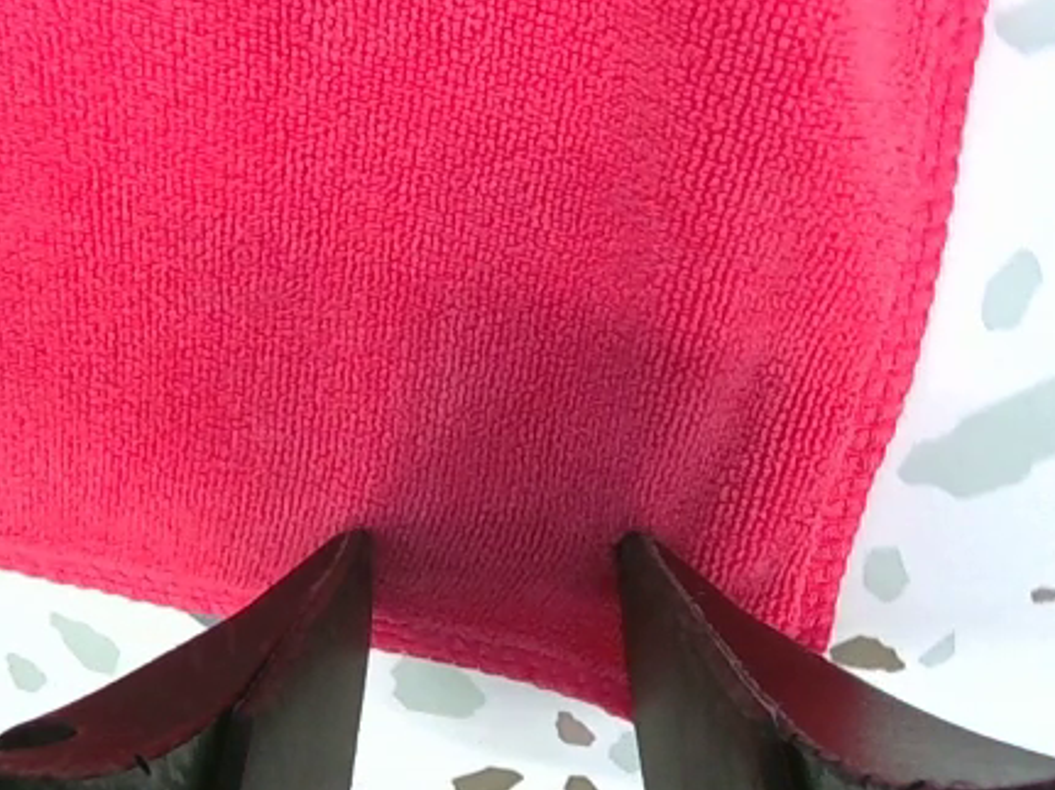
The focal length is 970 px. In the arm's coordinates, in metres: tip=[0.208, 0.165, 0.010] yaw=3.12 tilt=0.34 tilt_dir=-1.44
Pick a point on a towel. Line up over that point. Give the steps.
Towel: pixel (194, 209)
Where the gripper would land: (495, 558)
Gap right in the image ≈ -0.039 m
Gap up in the image ≈ 0.054 m
Image right, in the arm's axes = (cos(yaw), sin(yaw)) = (cos(3.12), sin(3.12)) = (-1.000, 0.022)
Image up, in the arm's axes = (-sin(yaw), cos(yaw)) = (-0.022, -1.000)
Move = gap right * image right + gap up * image up = -0.039 * (-1.000, 0.022) + 0.054 * (-0.022, -1.000) = (0.038, -0.055) m
New position = tip + move = (0.208, 0.165) + (0.038, -0.055) = (0.246, 0.110) m
Length of the move = sqrt(0.038^2 + (-0.055)^2) = 0.067 m
Lined up already (within 0.02 m)? 0.067 >= 0.02, so no
